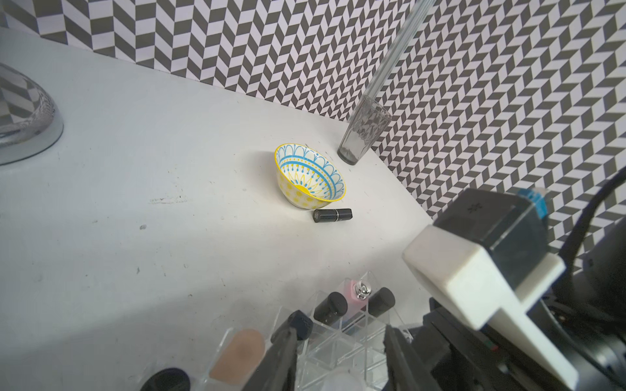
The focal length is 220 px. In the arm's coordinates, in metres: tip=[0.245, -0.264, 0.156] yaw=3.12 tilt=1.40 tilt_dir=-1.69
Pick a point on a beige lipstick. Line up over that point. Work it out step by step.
Beige lipstick: at (238, 351)
Spot straight below the gripper: below the image
Offset right in the image ≈ -0.027 m
Offset up in the image ≈ 0.007 m
Image right, in the arm's axes = (cos(yaw), sin(yaw)) = (cos(3.12), sin(3.12)) = (-1.000, 0.022)
Image up, in the arm's axes = (-sin(yaw), cos(yaw)) = (-0.022, -1.000)
Move = offset right × image right + offset up × image up = -0.027 × (-1.000, 0.022) + 0.007 × (-0.022, -1.000) = (0.027, -0.008) m
Goal = tip + move = (0.245, -0.264) + (0.027, -0.008) = (0.272, -0.272) m
Length of the move = √(0.027² + (-0.008)²) = 0.028 m
Lined up before the move (within 0.02 m)? 0.028 ≥ 0.02, so no
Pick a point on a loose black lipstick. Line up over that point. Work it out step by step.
Loose black lipstick: at (332, 215)
Spot straight below the gripper: below the image
Offset right in the image ≈ 0.069 m
Offset up in the image ≈ 0.238 m
Image right, in the arm's axes = (cos(yaw), sin(yaw)) = (cos(3.12), sin(3.12)) = (-1.000, 0.022)
Image up, in the arm's axes = (-sin(yaw), cos(yaw)) = (-0.022, -1.000)
Move = offset right × image right + offset up × image up = 0.069 × (-1.000, 0.022) + 0.238 × (-0.022, -1.000) = (-0.074, -0.236) m
Goal = tip + move = (0.245, -0.264) + (-0.074, -0.236) = (0.171, -0.500) m
Length of the move = √((-0.074)² + (-0.236)²) = 0.247 m
Lined up before the move (within 0.02 m)? 0.247 ≥ 0.02, so no
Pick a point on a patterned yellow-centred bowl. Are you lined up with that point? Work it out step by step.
Patterned yellow-centred bowl: at (310, 178)
Spot straight below the gripper: below the image
Offset right in the image ≈ 0.019 m
Offset up in the image ≈ 0.299 m
Image right, in the arm's axes = (cos(yaw), sin(yaw)) = (cos(3.12), sin(3.12)) = (-1.000, 0.022)
Image up, in the arm's axes = (-sin(yaw), cos(yaw)) = (-0.022, -1.000)
Move = offset right × image right + offset up × image up = 0.019 × (-1.000, 0.022) + 0.299 × (-0.022, -1.000) = (-0.026, -0.299) m
Goal = tip + move = (0.245, -0.264) + (-0.026, -0.299) = (0.219, -0.563) m
Length of the move = √((-0.026)² + (-0.299)²) = 0.300 m
Lined up (within 0.02 m)? 0.300 ≥ 0.02, so no
